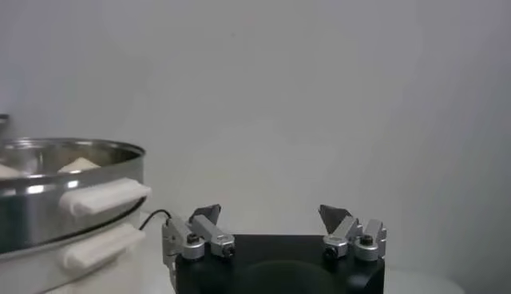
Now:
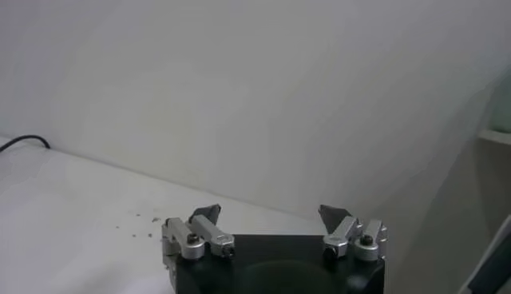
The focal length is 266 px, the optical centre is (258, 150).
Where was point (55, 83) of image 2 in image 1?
[173, 164]
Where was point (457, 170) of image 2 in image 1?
out of view
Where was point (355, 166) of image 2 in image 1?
[474, 211]
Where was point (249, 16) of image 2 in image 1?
[328, 80]
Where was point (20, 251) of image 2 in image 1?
out of view
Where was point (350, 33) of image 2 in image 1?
[438, 74]
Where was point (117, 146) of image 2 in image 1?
[224, 212]
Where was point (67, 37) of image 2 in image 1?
[179, 127]
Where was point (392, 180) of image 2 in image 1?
out of view
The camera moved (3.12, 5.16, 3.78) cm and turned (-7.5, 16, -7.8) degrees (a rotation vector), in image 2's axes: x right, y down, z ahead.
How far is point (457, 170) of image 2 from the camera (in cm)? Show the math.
Same point in image 1: out of view, so can't triangulate
Depth by eye ~ 52.9 cm
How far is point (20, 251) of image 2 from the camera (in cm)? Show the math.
Same point in image 1: out of view, so can't triangulate
Depth by eye ~ 29.5 cm
